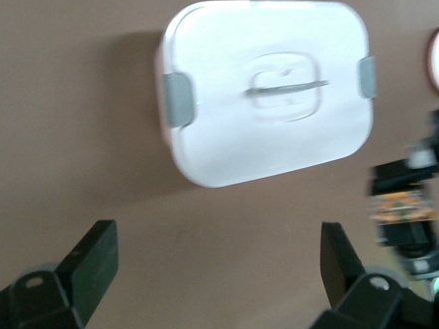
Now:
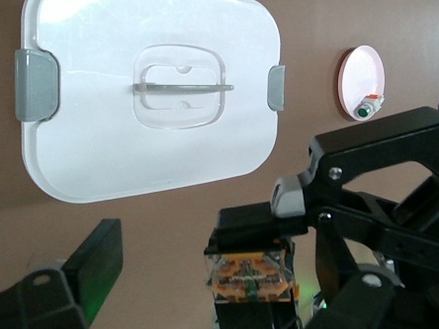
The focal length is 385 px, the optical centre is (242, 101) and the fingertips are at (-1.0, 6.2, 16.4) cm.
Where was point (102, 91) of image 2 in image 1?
[225, 98]
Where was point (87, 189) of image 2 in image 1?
[223, 175]
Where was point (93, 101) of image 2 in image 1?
[219, 106]
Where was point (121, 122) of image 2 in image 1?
[241, 120]
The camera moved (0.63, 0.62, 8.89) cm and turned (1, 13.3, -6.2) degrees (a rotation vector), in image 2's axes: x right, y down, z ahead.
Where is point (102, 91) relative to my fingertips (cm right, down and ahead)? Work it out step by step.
Same point in image 1: (225, 98)
Lens distortion: small
Corrected for the turn = (225, 98) rotated by (-1, -13.3, 6.2) degrees = (133, 98)
Parallax in x = 133 − 102 = 31 px
Pixels from centre = 133 − 242 = -109 px
Depth = (focal length × move right − pixels from centre × move ahead) ÷ parallax = (385 × 0.63 − (-109) × 8.89) ÷ 31 = (242.55 − (-969.01)) ÷ 31 = 1211.56 ÷ 31 = 39.1 cm
Right of the camera = (x − centre x) × depth ÷ focal length = (102 − 242) × 39.1 ÷ 385 = -14.2 cm
Down from the camera = (y − centre y) × depth ÷ focal length = (91 − 101) × 39.1 ÷ 385 = -1.0 cm
From the fingertips = (right, down, depth) − fingertips = (-14.2, -1.0, 39.1) − (-1.0, 6.2, 16.4) = (-13.2, -7.2, 22.7) cm
Is that point where the fingertips would close? no
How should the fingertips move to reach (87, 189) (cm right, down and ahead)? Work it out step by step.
Same point in image 1: (223, 175)
Lens distortion: small
Corrected for the turn = (223, 175) rotated by (-1, -13.3, 6.2) degrees = (122, 178)
Parallax in x = 122 − 87 = 35 px
Pixels from centre = 122 − 242 = -120 px
Depth = (focal length × move right − pixels from centre × move ahead) ÷ parallax = (385 × 0.63 − (-120) × 8.89) ÷ 35 = (242.55 − (-1066.8)) ÷ 35 = 1309.35 ÷ 35 = 37.4 cm
Right of the camera ≈ -15.2 cm
Down from the camera ≈ 8.6 cm
From the fingertips = (right, down, depth) − fingertips = (-15.2, 8.6, 37.4) − (-1.0, 6.2, 16.4) = (-14.2, 2.4, 21.0) cm
Is that point where the fingertips would close? no
